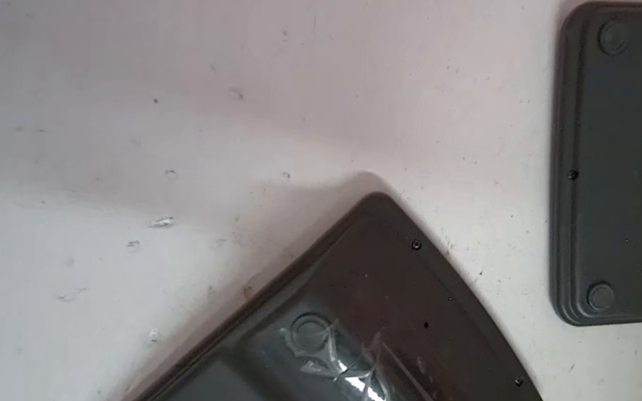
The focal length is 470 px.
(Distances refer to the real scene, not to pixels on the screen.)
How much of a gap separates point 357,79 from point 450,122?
37 millimetres

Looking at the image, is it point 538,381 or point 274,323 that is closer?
point 274,323

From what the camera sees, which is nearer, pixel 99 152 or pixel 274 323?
pixel 274 323

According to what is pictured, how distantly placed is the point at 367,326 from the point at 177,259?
0.069 m

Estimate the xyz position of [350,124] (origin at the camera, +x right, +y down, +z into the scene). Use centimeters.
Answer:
(1.2, -2.4, 17.8)

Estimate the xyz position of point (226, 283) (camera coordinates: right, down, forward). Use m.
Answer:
(-0.032, 0.029, 0.180)

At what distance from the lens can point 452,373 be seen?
0.538 feet

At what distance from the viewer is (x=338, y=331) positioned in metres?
0.153

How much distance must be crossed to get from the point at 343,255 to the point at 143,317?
73mm

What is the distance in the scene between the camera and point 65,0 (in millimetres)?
173

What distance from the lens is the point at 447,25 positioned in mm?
178

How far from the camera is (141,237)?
177 millimetres

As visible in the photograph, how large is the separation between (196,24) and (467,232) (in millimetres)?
114

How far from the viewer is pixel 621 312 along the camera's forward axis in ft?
0.554

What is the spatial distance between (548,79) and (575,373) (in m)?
0.119

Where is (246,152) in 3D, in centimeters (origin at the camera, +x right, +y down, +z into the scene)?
(-2.3, -1.4, 17.7)

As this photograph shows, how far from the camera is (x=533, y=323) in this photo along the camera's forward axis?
184 millimetres

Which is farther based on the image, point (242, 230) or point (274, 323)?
point (242, 230)

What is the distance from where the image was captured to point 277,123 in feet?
0.580

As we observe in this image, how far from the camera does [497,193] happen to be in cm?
18.1

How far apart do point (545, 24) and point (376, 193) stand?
0.090m
